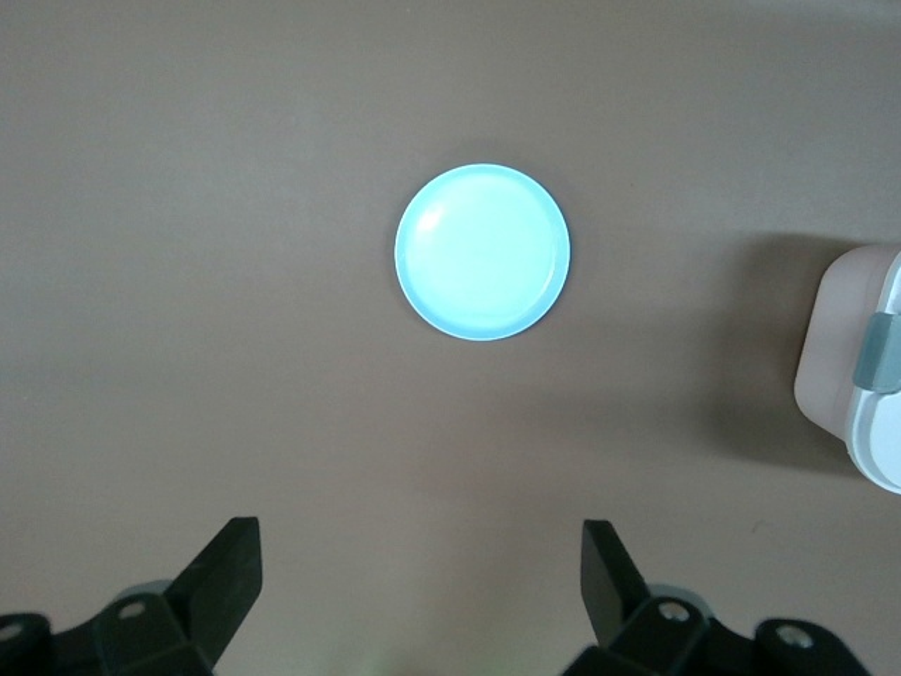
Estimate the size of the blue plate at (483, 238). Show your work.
Physical span ~ 18.5 cm
Edge pixels: (482, 165), (482, 340)
Apparent span = 340 - 165 = 175 px
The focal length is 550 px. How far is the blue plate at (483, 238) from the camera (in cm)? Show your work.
Distance = focal length * physical span / apparent span = 550 * 18.5 / 175 = 58.1 cm
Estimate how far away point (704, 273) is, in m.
0.592
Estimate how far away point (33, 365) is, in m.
0.646
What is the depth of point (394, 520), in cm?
65.6
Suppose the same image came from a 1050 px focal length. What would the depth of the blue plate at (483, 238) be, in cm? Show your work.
Distance = focal length * physical span / apparent span = 1050 * 18.5 / 175 = 111.0 cm
